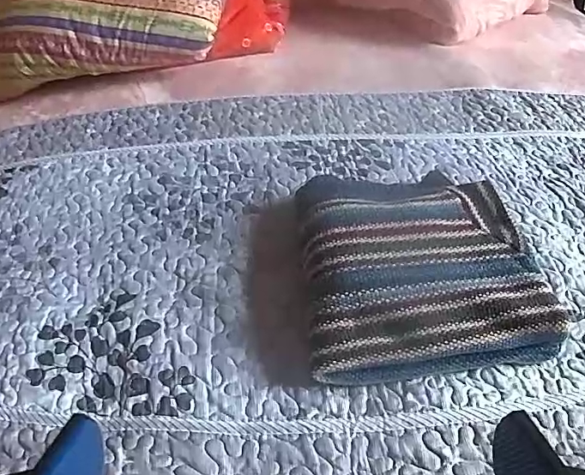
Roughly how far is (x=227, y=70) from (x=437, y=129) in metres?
0.411

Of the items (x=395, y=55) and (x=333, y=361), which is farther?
(x=395, y=55)

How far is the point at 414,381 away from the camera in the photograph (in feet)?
1.492

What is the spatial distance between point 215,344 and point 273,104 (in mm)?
466

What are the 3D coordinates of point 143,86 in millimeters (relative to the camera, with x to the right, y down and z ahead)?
(-274, -282, 921)

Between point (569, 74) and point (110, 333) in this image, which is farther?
point (569, 74)

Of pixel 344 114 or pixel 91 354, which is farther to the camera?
pixel 344 114

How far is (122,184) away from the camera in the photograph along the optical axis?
0.694 m

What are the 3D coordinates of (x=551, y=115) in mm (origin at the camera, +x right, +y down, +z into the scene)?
(437, -212, 799)

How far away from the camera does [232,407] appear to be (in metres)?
0.441

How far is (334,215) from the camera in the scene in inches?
23.07

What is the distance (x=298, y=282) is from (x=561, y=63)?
0.833 m

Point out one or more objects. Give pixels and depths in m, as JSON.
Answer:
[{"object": "wide bed", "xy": [211, 166], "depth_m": 0.712}]

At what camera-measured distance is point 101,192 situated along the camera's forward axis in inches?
26.88

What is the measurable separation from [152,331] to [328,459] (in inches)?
8.58

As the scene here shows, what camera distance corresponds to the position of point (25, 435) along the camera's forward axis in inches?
16.57

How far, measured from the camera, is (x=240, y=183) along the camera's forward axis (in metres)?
0.680

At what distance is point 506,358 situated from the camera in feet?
1.518
